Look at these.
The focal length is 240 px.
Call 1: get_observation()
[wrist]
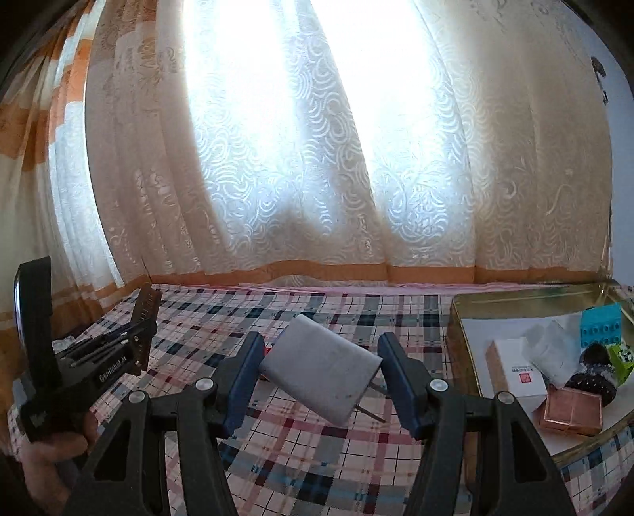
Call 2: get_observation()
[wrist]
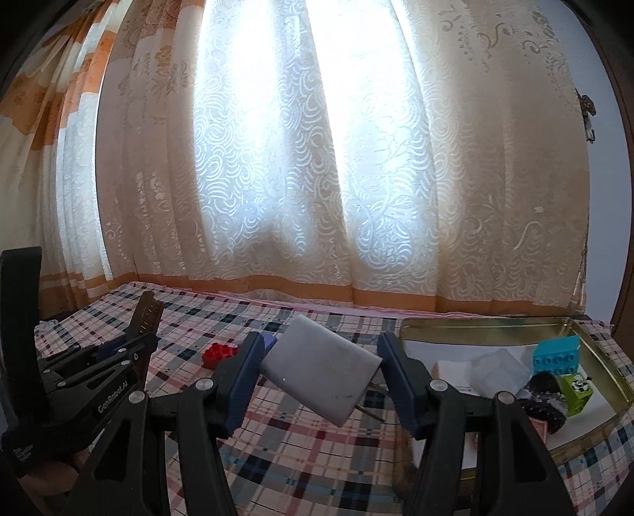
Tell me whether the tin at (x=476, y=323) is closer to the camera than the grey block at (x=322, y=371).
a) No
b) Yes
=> a)
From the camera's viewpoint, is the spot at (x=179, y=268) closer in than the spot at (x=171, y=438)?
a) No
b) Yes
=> a)
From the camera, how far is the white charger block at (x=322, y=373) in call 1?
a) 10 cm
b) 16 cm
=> a)
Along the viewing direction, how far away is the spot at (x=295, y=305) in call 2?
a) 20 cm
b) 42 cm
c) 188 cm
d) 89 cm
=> b)
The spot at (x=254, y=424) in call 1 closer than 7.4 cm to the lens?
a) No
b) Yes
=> a)
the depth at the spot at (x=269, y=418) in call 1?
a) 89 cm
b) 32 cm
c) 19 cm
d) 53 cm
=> c)
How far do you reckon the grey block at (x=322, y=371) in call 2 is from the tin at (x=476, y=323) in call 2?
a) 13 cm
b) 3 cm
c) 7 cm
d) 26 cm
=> d)
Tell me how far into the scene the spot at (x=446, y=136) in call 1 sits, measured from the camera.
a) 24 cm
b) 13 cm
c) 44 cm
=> a)
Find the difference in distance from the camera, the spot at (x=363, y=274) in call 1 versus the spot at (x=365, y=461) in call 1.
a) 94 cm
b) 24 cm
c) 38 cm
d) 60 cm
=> b)
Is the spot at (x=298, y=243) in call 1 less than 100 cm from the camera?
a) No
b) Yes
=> b)
